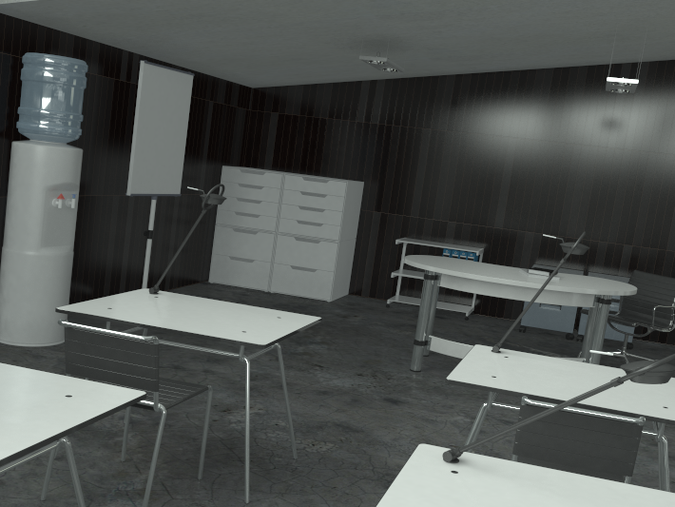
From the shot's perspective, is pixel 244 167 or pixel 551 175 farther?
pixel 244 167

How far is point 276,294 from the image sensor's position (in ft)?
26.9

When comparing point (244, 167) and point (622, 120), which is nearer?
point (622, 120)

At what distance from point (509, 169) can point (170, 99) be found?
3.37 meters

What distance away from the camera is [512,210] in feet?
26.6

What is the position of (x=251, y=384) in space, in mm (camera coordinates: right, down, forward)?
(-504, 770, 4975)

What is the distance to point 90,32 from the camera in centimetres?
579

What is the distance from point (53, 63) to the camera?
5.09 m

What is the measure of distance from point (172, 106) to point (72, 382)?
14.1ft

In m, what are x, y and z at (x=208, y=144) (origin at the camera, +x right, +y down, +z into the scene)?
(-1.22, -1.03, 8.04)

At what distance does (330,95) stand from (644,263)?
137 inches

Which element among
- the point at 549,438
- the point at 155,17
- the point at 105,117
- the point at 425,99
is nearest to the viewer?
the point at 549,438

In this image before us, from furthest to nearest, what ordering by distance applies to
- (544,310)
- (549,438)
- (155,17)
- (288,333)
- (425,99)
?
(425,99) > (544,310) > (155,17) > (288,333) > (549,438)

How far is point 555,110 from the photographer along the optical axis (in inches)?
312

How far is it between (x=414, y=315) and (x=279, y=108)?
259 cm

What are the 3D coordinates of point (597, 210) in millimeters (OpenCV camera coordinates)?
(2456, -404, 7866)

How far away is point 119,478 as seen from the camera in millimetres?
3430

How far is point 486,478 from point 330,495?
159 cm

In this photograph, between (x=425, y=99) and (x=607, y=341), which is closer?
(x=607, y=341)

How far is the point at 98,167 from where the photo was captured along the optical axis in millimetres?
6367

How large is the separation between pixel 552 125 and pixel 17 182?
4.91 metres

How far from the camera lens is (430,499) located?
73.0 inches

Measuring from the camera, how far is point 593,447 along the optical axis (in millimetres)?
2642
